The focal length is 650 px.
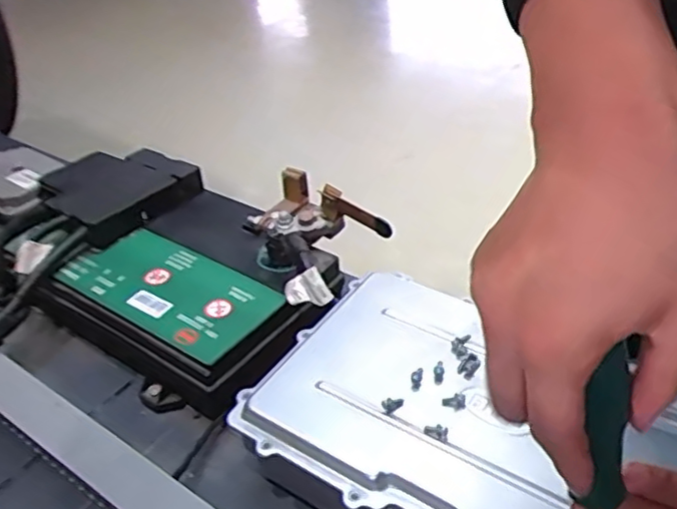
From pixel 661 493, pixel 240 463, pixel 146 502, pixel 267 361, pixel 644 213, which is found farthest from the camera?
pixel 267 361

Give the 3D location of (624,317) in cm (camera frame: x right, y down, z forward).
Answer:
(9.8, 2.1, 22.4)

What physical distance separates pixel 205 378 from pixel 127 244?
0.669 feet

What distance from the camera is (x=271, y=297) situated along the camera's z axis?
0.59m

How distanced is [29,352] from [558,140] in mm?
570

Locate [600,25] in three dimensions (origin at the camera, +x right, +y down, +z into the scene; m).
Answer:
(0.093, -0.081, 0.233)

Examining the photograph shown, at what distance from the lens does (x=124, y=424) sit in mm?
564

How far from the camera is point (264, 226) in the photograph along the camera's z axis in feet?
2.14

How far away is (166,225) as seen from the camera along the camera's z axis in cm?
68.4

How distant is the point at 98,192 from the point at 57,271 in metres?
0.09

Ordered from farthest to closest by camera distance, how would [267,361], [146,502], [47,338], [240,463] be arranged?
[47,338] → [267,361] → [240,463] → [146,502]

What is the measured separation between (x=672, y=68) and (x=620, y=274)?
74mm

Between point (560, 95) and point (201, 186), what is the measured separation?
536 millimetres

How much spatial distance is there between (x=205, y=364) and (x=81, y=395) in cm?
15.2

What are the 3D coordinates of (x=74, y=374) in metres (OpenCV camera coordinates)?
(-0.250, 0.113, 0.620)

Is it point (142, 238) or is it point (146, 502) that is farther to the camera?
point (142, 238)

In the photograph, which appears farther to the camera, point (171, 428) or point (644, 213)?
point (171, 428)

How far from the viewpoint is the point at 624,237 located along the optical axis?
0.22 metres

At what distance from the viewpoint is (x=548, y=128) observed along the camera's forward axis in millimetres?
252

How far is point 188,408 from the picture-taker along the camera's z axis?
1.867 feet

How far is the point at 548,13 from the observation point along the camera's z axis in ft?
0.81

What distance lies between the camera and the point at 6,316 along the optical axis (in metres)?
0.60

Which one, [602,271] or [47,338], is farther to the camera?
[47,338]
